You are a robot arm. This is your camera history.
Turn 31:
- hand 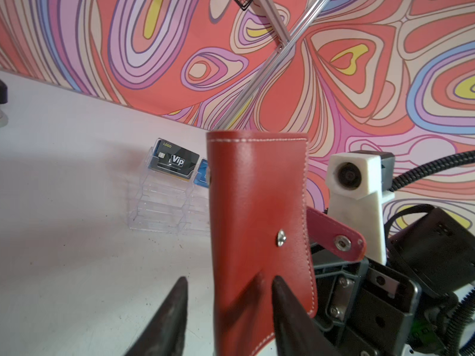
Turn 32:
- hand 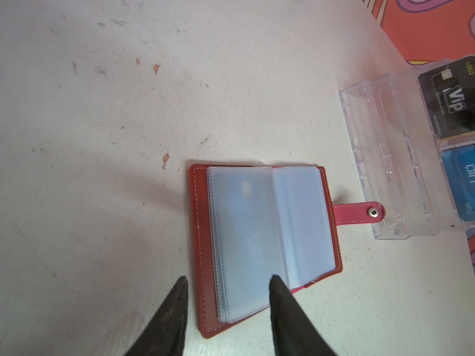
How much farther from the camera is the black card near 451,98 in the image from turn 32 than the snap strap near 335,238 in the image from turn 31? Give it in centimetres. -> 11.6 centimeters.
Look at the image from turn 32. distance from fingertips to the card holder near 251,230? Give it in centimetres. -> 5.9 centimeters.
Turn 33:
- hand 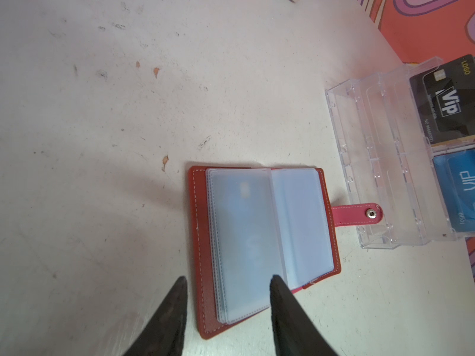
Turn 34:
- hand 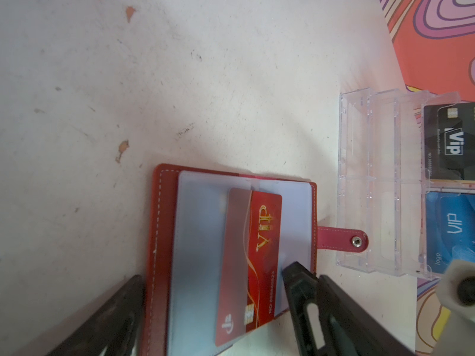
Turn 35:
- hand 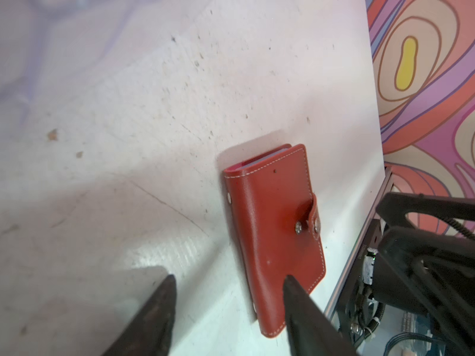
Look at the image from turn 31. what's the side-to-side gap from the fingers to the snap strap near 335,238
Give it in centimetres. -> 6.8 centimeters to the right.
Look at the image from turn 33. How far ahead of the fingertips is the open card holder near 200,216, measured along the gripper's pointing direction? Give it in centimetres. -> 4.8 centimeters.
